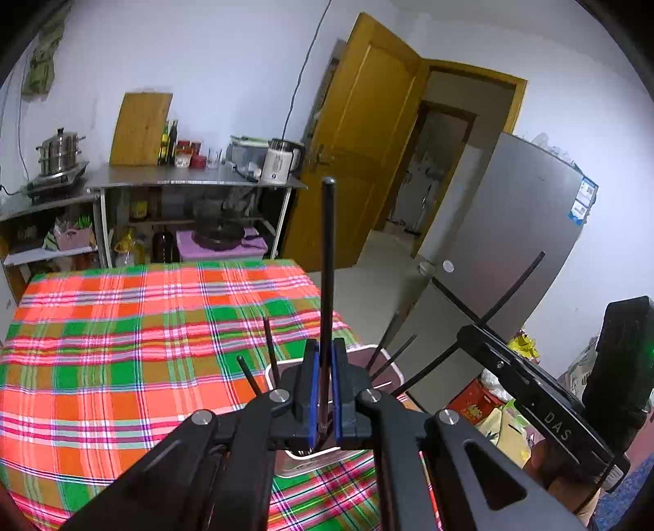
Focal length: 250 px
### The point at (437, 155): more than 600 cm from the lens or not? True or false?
False

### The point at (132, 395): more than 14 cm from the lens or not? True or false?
True

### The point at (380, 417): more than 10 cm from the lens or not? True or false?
False

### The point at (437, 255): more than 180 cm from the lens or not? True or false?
True

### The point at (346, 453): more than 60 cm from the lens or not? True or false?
False

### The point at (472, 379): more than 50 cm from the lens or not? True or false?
True

